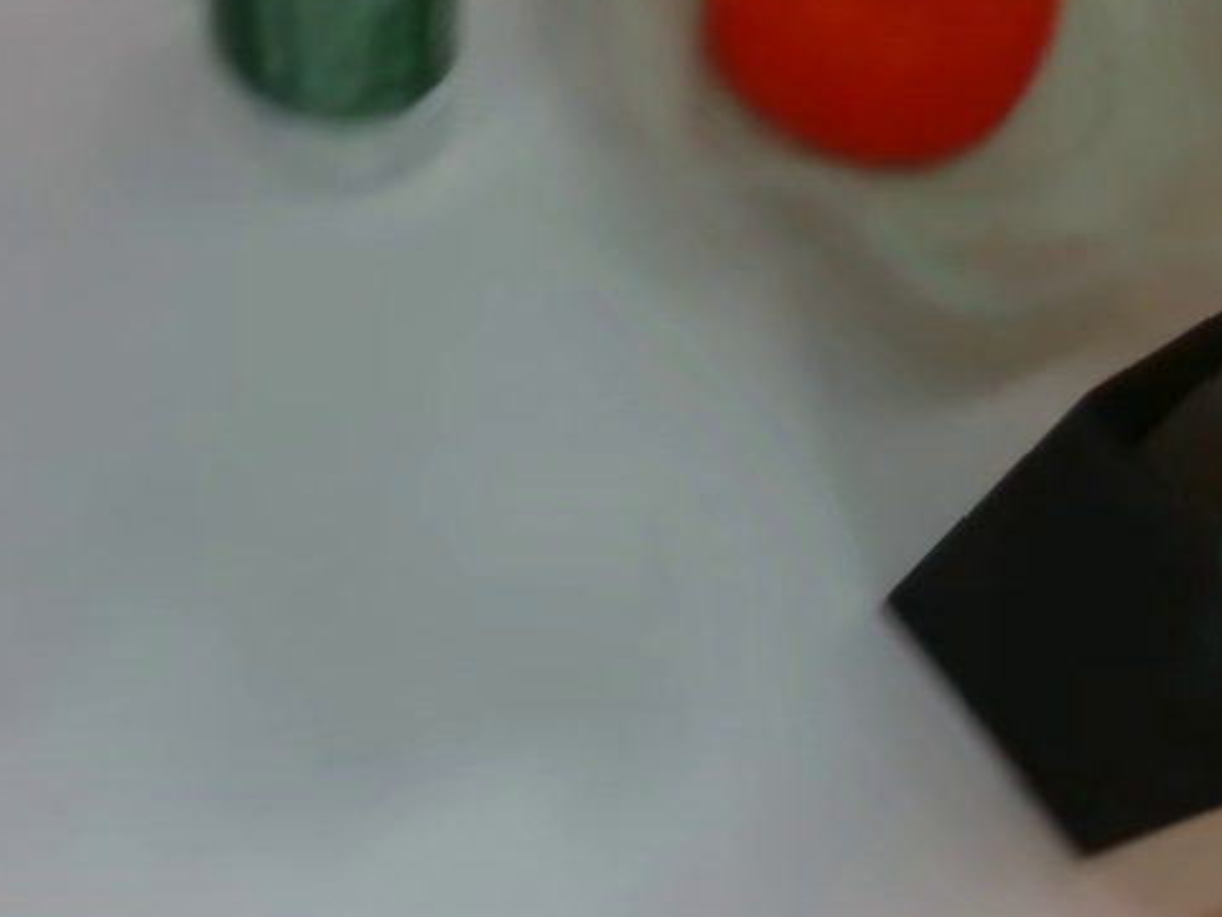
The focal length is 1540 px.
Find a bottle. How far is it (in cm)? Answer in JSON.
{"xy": [332, 29], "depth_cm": 32.2}
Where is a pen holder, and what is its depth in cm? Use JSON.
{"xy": [1139, 630], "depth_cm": 27.3}
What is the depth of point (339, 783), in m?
0.33
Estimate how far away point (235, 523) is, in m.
0.35
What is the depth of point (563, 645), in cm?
34.4
